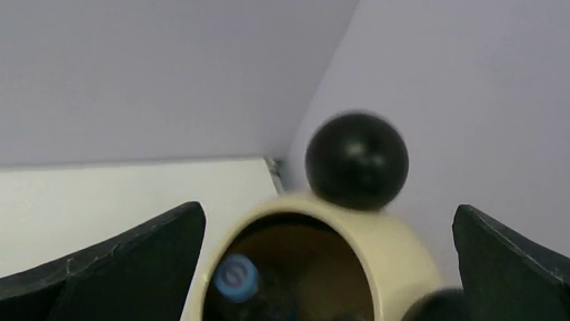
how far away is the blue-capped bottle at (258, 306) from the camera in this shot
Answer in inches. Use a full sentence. The z-distance from the camera to the blue-capped bottle at (258, 306) is 13.7 in.
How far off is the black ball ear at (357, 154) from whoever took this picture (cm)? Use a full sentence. From the lens, the black ball ear at (357, 154) is about 29.0 cm away.
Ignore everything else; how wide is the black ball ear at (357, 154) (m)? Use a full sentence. A grasp on the black ball ear at (357, 154) requires a jaw opening of about 0.072 m.
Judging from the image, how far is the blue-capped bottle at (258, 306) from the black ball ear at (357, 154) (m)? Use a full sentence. As the crow flies, the blue-capped bottle at (258, 306) to the black ball ear at (357, 154) is 0.155 m.
